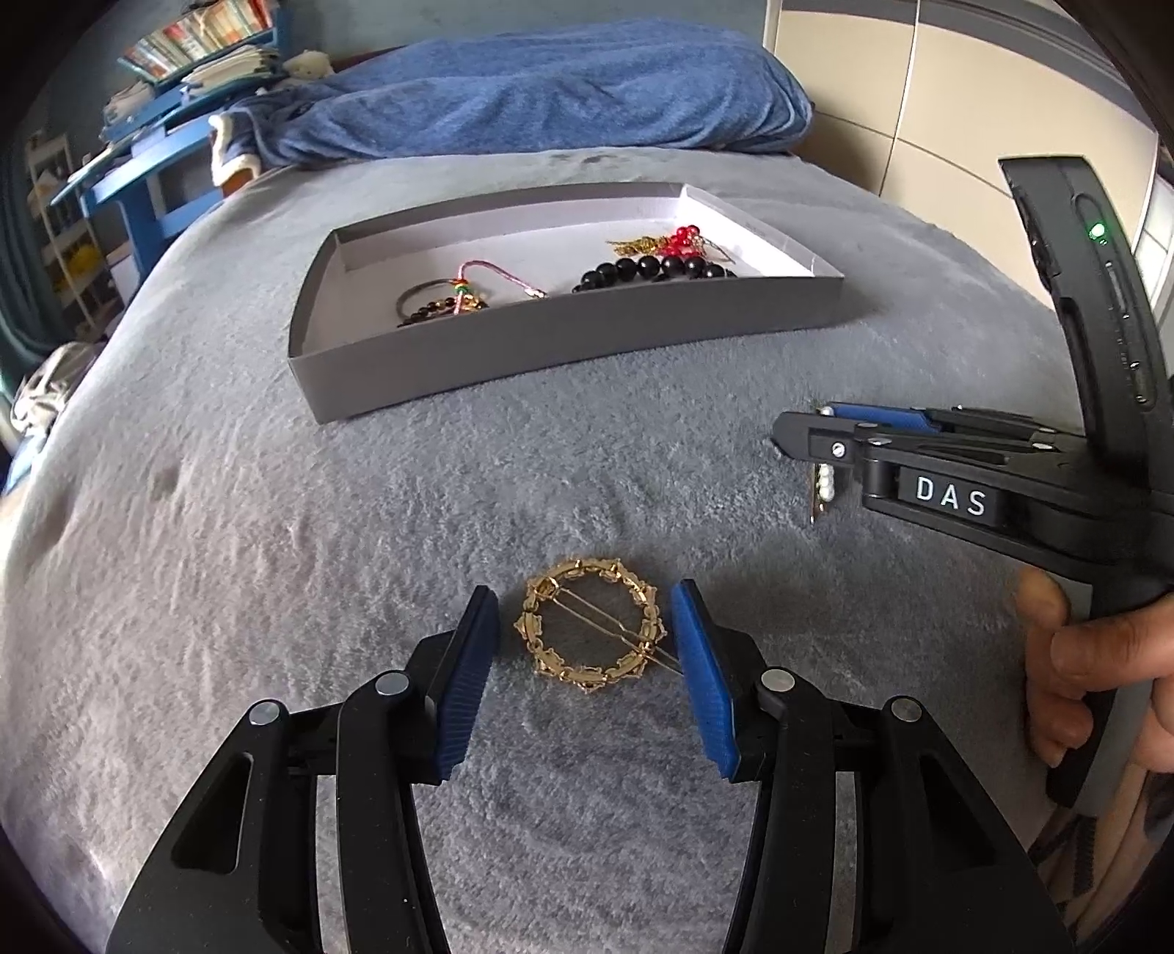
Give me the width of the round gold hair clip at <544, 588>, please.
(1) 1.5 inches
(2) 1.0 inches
1
